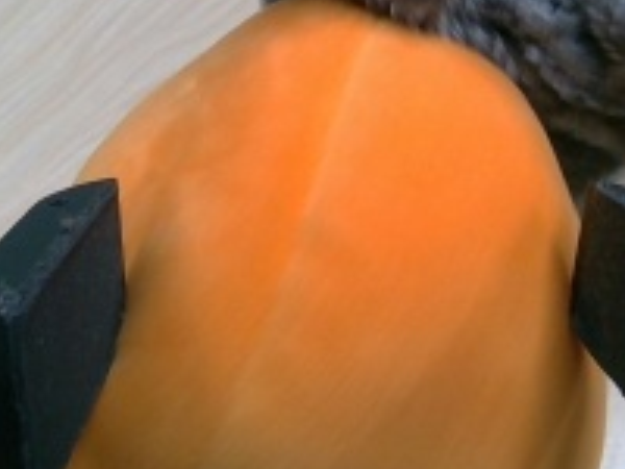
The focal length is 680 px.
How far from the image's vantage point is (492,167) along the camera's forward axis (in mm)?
93

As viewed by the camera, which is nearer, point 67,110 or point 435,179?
point 435,179

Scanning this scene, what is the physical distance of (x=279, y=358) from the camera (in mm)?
77

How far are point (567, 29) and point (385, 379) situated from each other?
0.328 ft

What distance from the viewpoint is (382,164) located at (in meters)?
0.087

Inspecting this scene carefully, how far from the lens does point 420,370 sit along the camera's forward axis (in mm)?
81

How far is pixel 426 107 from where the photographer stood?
91mm

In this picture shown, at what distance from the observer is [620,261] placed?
86 millimetres

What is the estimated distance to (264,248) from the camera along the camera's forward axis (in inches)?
3.19

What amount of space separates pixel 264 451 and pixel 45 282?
0.030 m

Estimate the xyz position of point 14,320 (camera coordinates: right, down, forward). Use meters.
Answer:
(-0.028, 0.008, 0.063)

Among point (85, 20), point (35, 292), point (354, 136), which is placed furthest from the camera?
point (85, 20)

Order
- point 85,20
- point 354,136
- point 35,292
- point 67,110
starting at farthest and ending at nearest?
point 85,20
point 67,110
point 354,136
point 35,292

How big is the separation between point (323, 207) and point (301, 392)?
0.071 ft

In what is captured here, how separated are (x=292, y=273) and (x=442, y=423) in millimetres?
25

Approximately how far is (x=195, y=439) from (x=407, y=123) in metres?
0.047

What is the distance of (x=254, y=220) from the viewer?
0.083 meters

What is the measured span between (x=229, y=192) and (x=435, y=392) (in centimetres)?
3.5

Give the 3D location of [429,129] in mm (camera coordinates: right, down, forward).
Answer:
(16, -14, 90)

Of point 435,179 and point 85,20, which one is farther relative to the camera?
point 85,20

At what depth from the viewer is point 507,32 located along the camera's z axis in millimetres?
154

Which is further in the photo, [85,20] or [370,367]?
[85,20]

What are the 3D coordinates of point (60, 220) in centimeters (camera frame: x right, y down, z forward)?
(-3.0, -0.2, 7.9)
